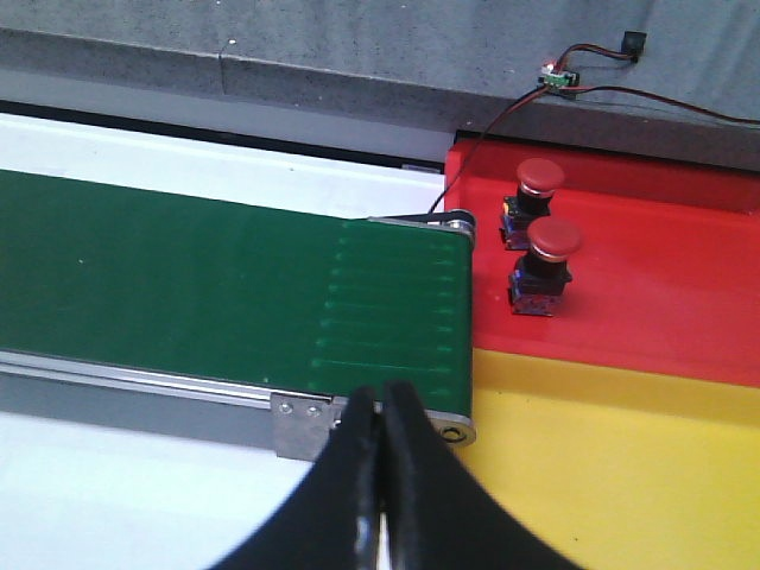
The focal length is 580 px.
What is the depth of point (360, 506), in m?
0.074
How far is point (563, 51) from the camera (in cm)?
57.8
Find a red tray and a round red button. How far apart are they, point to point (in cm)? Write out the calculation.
Red tray: pixel (663, 293), depth ≈ 48.9 cm
Round red button: pixel (542, 175), depth ≈ 46.6 cm
Difference across the image ≈ 14.3 cm
Depth difference = 48.9 - 46.6 = 2.3 cm
Straight-line distance = √(difference across the image² + depth difference²) = √(14.3² + 2.3²) = 14.5 cm
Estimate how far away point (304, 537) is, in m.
0.067
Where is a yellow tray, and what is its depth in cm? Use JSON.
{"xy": [629, 468], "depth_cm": 37.7}
